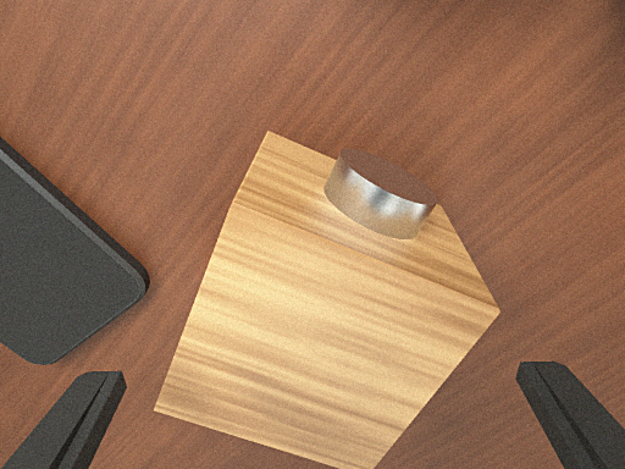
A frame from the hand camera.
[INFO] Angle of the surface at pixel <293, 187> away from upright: 0 deg
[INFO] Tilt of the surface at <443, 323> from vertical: 90 deg
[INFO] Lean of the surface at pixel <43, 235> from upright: 90 deg
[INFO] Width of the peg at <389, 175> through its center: 3.0 cm
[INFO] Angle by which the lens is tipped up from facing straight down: 28 deg
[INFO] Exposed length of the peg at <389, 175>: 1.1 cm
